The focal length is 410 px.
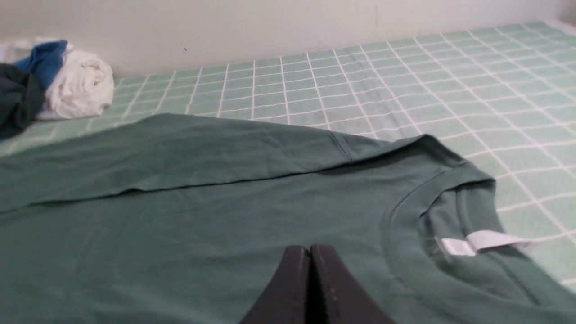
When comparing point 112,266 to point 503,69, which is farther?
point 503,69

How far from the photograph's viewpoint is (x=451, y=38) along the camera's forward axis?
0.74 meters

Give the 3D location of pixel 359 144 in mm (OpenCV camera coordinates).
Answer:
(71, -28, 457)

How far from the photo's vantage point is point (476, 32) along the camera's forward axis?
0.75 metres

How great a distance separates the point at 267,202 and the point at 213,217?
5.3cm

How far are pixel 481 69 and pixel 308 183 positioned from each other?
356mm

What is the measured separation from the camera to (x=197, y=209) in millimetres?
400

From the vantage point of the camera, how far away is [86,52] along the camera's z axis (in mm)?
741

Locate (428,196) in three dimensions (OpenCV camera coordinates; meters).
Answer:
(0.119, 0.024, 0.371)

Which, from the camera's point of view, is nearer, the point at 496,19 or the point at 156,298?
the point at 156,298

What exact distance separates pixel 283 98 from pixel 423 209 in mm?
309

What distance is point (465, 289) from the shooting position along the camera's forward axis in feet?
0.92

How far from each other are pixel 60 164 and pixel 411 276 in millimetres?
425

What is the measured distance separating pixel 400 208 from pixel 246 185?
0.515ft

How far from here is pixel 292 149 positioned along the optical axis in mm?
466

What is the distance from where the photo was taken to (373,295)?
29.3cm

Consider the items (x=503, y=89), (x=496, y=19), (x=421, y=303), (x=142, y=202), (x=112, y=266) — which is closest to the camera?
(x=421, y=303)

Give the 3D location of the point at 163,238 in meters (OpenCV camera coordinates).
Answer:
(-0.121, 0.063, 0.371)

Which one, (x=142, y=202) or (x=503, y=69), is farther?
(x=503, y=69)

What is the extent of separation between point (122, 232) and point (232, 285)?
5.40 inches

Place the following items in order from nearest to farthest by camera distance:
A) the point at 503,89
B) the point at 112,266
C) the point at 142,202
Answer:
1. the point at 112,266
2. the point at 142,202
3. the point at 503,89

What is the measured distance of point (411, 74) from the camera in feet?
2.04

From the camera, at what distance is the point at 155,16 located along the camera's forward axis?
718mm
